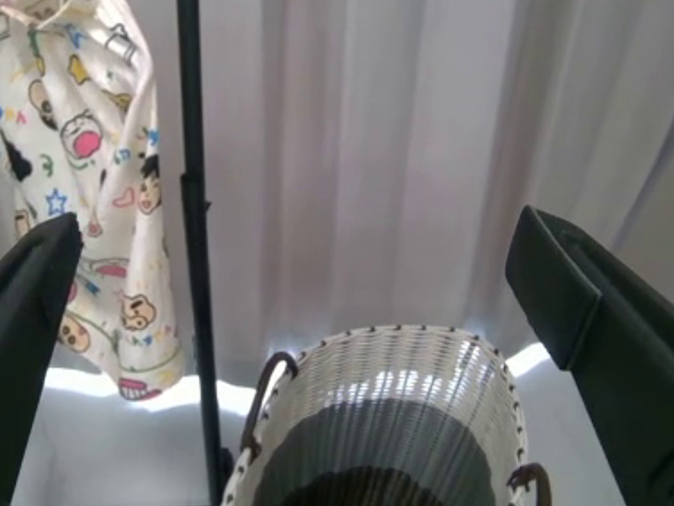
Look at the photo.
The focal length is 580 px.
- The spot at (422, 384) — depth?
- about 95.2 centimetres
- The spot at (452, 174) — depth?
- about 119.8 centimetres
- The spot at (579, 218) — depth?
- about 134.2 centimetres
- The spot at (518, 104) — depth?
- about 114.2 centimetres
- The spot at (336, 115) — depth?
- about 106.8 centimetres
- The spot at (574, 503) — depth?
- about 122.1 centimetres
